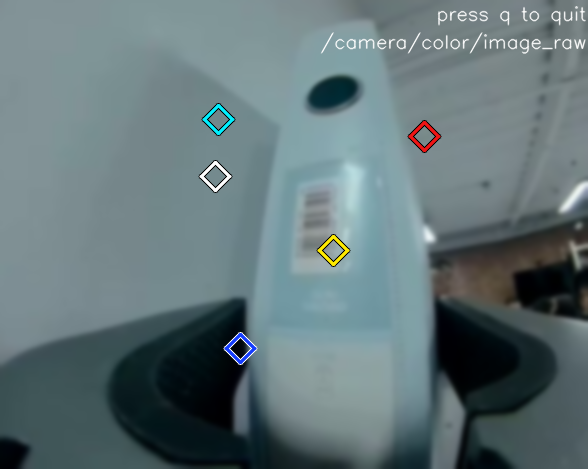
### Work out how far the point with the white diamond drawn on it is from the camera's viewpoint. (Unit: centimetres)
~14.9cm

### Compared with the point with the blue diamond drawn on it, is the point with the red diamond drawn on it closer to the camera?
no

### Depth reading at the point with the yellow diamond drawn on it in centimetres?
~7.2cm

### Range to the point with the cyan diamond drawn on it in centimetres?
~15.2cm

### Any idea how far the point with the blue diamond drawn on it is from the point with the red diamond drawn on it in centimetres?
~229.0cm

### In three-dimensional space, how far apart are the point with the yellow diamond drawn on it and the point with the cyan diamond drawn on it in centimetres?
~13.9cm

